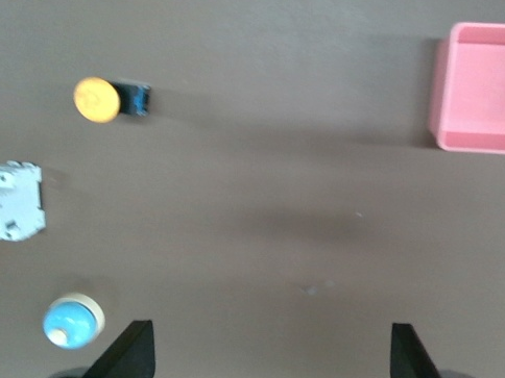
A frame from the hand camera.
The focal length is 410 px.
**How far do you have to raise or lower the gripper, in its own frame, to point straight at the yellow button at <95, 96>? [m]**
0.117 m up

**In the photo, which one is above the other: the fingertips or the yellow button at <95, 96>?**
The yellow button at <95, 96>

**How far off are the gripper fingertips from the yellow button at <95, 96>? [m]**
Approx. 0.293 m

